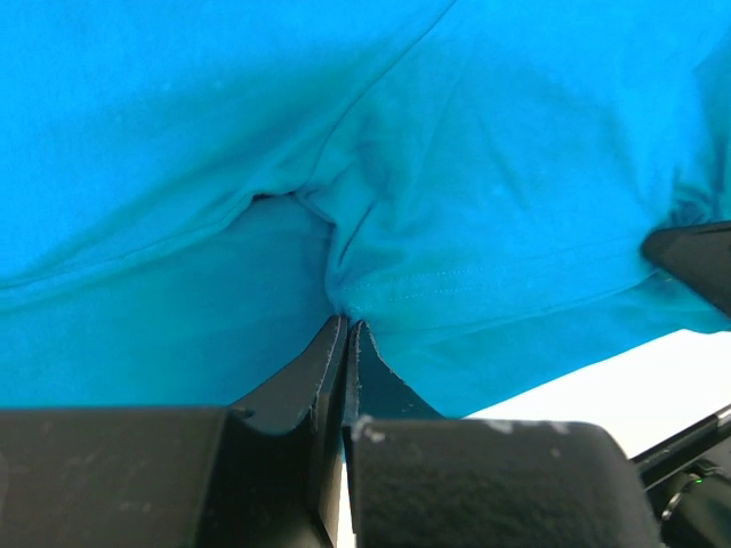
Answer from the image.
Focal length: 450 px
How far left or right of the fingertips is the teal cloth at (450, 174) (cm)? right: 3.5 cm
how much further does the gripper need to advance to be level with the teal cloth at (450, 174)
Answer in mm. 49 mm
